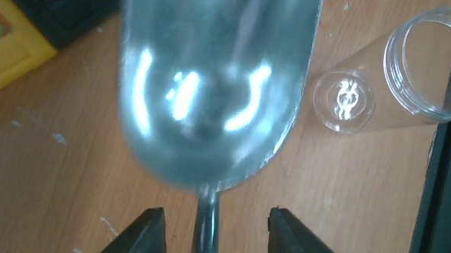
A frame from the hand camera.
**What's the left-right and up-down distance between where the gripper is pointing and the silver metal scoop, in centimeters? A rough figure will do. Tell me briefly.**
The move is 0 cm right and 6 cm up.

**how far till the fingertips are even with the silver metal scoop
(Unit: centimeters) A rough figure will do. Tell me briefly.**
About 4 cm.

